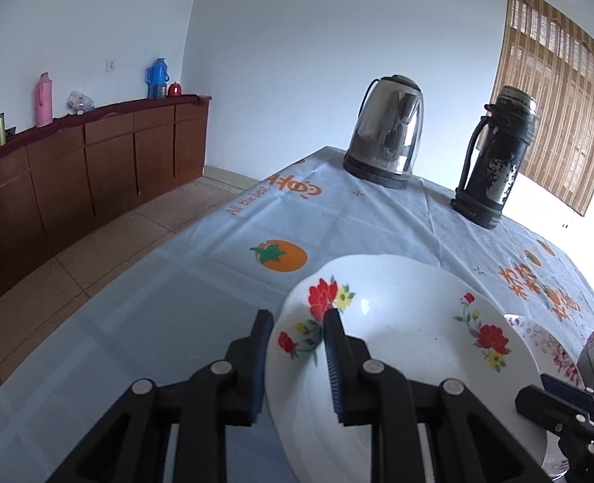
- the spot at (181, 133) distance from the worn black thermos at (496, 157): 2152 millimetres
- the steel kettle at (386, 127) distance from the spot at (302, 451): 555 millimetres
- the spot at (307, 243) distance from the spot at (164, 423): 250 millimetres
- the spot at (481, 84) distance from the spot at (209, 333): 1986 millimetres
- farther item, the worn black thermos at (496, 157) vs the spot at (307, 243): The worn black thermos at (496, 157)
- viewer distance to the spot at (164, 423): 59 millimetres
- the steel kettle at (386, 127)/the spot at (302, 451) farther from lens: The steel kettle at (386, 127)
- the spot at (181, 133) depth value: 1915 millimetres
